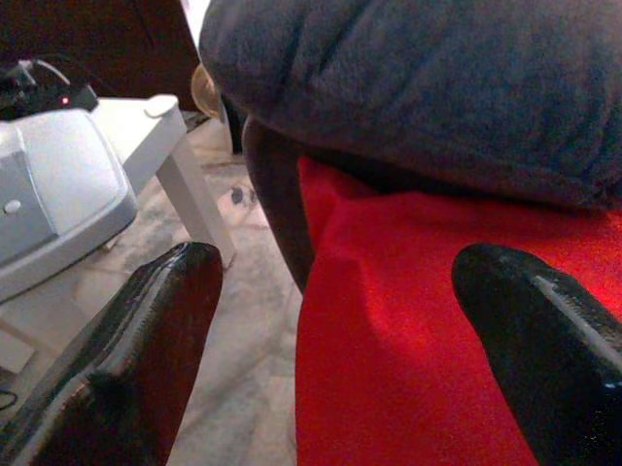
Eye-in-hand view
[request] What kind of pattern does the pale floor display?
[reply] Mottled, marble-like veining
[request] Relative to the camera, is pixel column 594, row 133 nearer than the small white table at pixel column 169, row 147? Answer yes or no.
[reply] Yes.
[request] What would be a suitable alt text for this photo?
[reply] Two glossy black gripper fingers point towards red cloth beneath a dark padded item, with a white table to the left.
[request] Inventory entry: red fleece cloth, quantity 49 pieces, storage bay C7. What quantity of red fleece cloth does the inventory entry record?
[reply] The inventory entry records a quantity of 49 pieces.
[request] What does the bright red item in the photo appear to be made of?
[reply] The bright red item appears to be made of soft fabric.
